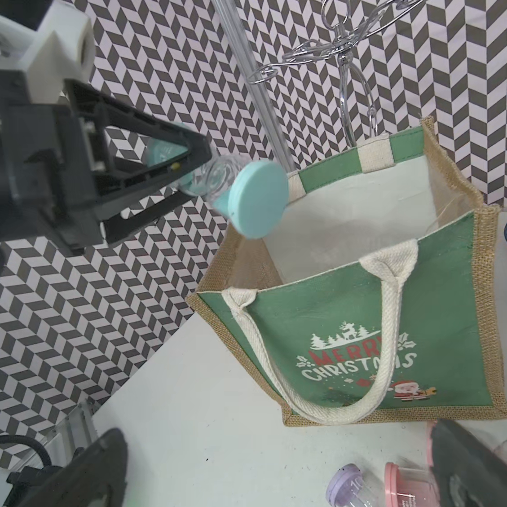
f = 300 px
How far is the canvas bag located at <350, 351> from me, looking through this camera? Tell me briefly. In this image, the depth of the canvas bag located at <350, 351> is roughly 10.5 inches.
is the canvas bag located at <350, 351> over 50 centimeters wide no
